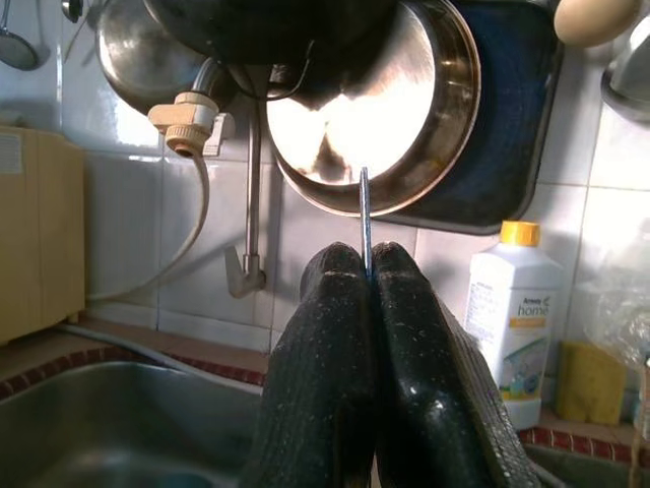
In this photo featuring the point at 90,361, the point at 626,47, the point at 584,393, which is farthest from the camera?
the point at 90,361

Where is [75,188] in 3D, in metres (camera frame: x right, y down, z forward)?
(-0.369, -0.076, 0.599)

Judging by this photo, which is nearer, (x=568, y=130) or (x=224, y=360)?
(x=568, y=130)

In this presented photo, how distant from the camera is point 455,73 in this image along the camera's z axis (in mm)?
422

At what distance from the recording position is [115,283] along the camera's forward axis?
2.130 ft

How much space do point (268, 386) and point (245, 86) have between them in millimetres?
485

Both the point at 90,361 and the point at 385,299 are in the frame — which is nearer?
the point at 385,299

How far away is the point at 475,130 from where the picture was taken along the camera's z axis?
0.45 m

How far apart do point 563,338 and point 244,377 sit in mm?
397

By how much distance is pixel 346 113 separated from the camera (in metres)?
0.46

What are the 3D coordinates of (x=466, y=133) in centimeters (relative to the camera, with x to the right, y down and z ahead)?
(15.0, -11.3, 43.4)

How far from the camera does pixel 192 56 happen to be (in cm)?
46.1

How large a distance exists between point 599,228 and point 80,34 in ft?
2.56

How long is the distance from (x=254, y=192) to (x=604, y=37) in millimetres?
425

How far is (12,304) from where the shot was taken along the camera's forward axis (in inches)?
20.15

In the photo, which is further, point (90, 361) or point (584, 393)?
point (90, 361)

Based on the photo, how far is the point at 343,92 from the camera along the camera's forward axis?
0.46 m

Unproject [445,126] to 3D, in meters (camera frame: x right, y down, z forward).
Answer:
(0.125, -0.119, 0.428)

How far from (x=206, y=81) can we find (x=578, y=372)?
1.700 ft

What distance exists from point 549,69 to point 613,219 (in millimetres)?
189

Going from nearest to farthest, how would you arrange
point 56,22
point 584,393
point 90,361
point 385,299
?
point 385,299 → point 584,393 → point 90,361 → point 56,22

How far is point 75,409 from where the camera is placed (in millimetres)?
520

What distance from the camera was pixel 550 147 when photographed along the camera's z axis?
487mm
